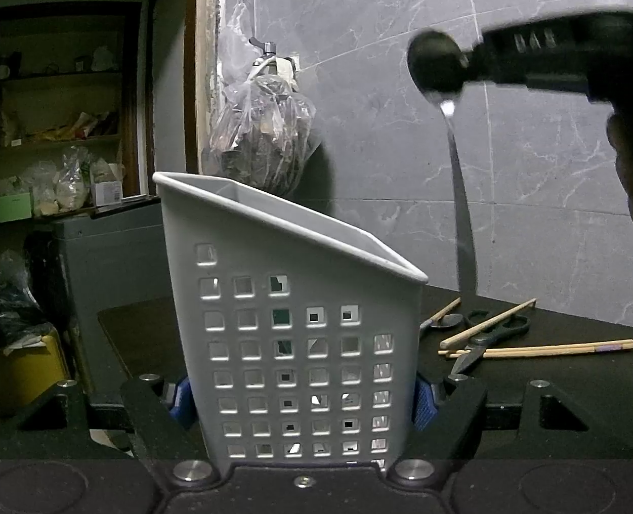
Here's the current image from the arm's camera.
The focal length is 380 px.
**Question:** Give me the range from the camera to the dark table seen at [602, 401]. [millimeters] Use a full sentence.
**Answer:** In camera coordinates, the dark table seen at [602, 401] has a depth of 232 millimeters.

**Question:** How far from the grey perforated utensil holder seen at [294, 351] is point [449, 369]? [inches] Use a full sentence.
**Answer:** Point [449, 369] and the grey perforated utensil holder seen at [294, 351] are 10.7 inches apart.

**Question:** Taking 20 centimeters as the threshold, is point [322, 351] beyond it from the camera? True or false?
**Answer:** false

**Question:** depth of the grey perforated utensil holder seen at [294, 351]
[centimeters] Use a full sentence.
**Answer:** The z-distance from the camera to the grey perforated utensil holder seen at [294, 351] is 10.7 centimeters.

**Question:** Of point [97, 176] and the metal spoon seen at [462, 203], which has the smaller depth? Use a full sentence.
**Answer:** Comparing point [97, 176] with the metal spoon seen at [462, 203], the nearer to the camera is the metal spoon seen at [462, 203].

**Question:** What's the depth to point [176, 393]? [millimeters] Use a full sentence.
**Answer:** Measured from the camera, point [176, 393] is 105 millimeters away.

